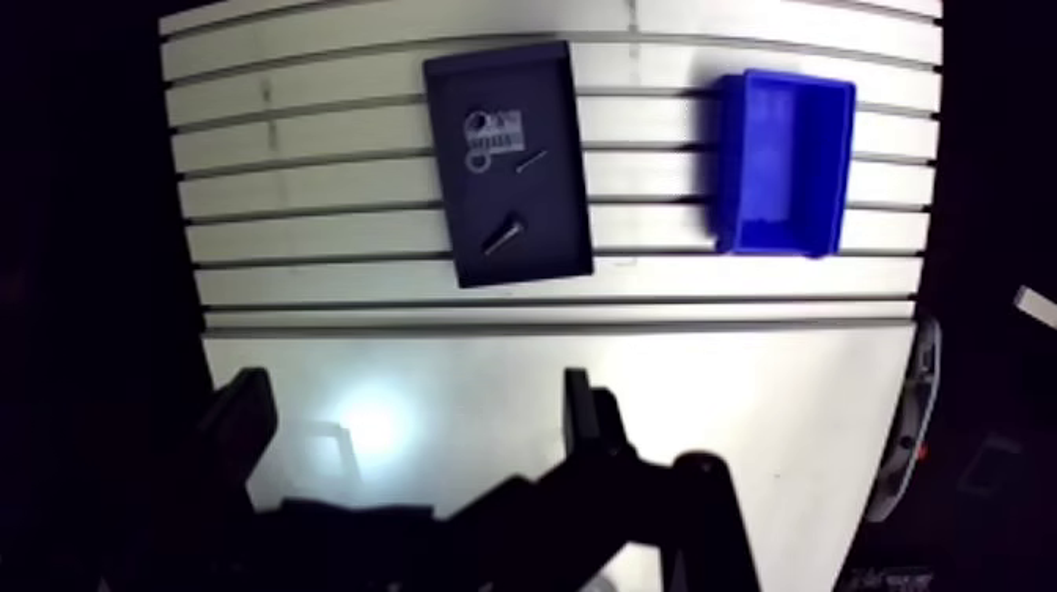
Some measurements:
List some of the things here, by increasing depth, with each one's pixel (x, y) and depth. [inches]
- blue plastic bin: [785, 139]; 20.2 in
- metal ring: [474, 122]; 20.3 in
- black tray: [505, 134]; 20.5 in
- metal ring: [477, 161]; 20.9 in
- metal bolt: [511, 227]; 21.5 in

